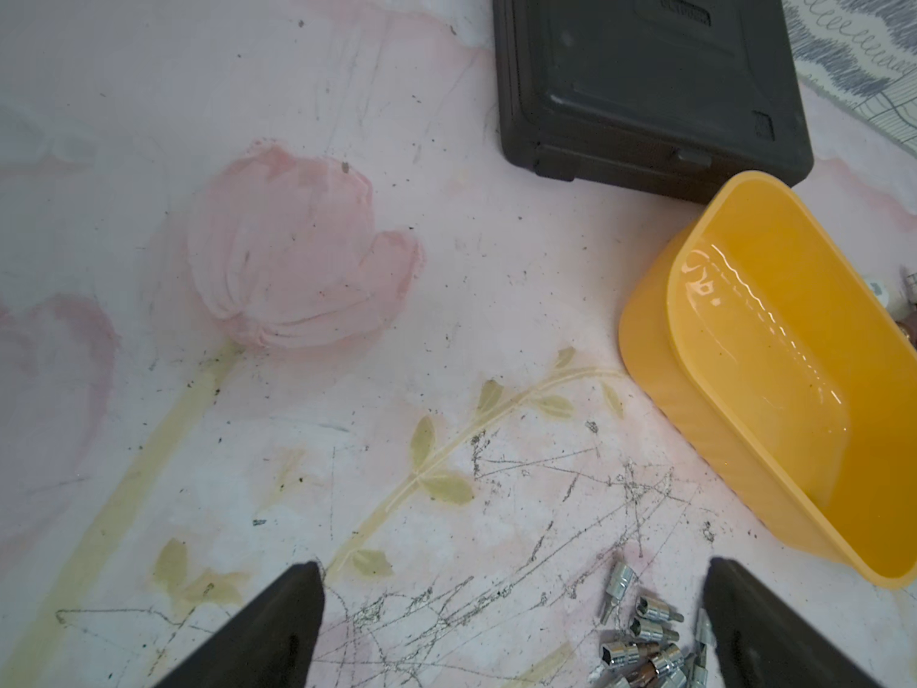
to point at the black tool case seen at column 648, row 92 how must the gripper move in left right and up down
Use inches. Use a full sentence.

Centering the claw on the black tool case seen at column 648, row 92 means moving it 3.2 inches to the right and 4.3 inches up.

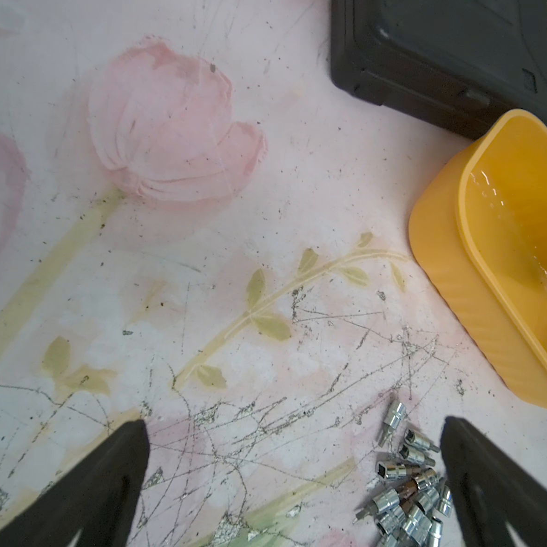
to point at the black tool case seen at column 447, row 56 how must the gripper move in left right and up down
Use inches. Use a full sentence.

Centering the claw on the black tool case seen at column 447, row 56 means moving it 4.6 inches to the right and 4.4 inches up.

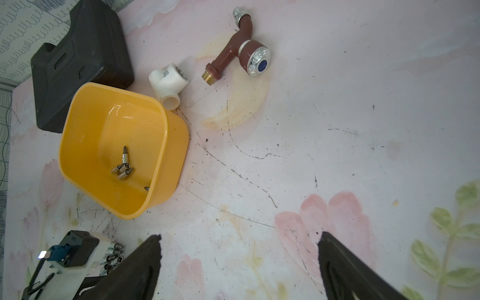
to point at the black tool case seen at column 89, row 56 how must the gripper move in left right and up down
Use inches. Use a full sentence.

Centering the claw on the black tool case seen at column 89, row 56 means moving it 10.8 inches to the left and 3.5 inches up.

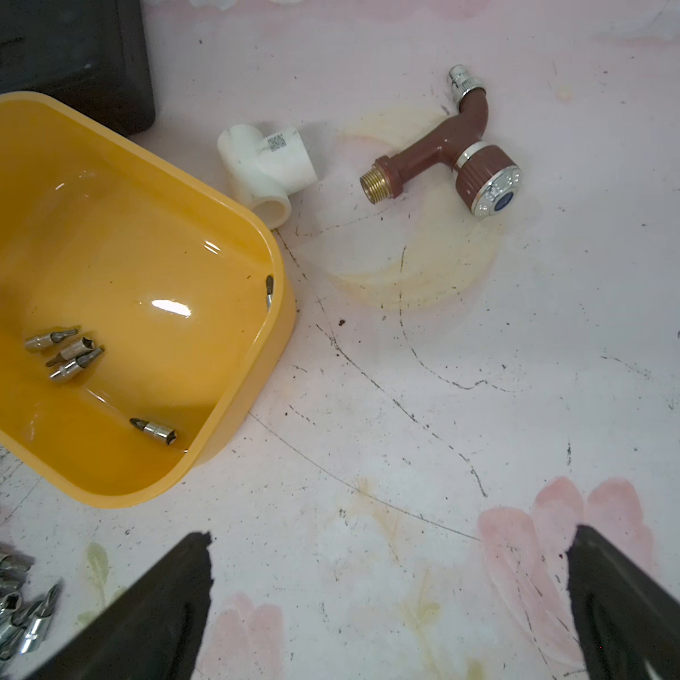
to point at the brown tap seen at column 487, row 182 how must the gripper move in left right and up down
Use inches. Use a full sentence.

Centering the claw on the brown tap seen at column 487, row 182 means moving it 2.4 inches to the right and 2.3 inches up.

